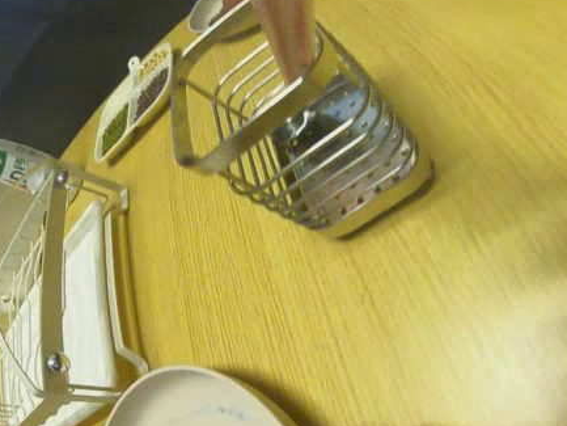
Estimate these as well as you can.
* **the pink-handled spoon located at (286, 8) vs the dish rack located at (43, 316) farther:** the dish rack
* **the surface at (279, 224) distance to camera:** 10.3 inches
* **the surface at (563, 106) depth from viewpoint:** 6.6 inches
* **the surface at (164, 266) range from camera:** 13.1 inches
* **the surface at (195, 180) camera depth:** 13.9 inches
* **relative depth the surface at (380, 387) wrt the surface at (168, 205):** -7.8 inches
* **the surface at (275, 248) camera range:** 10.0 inches
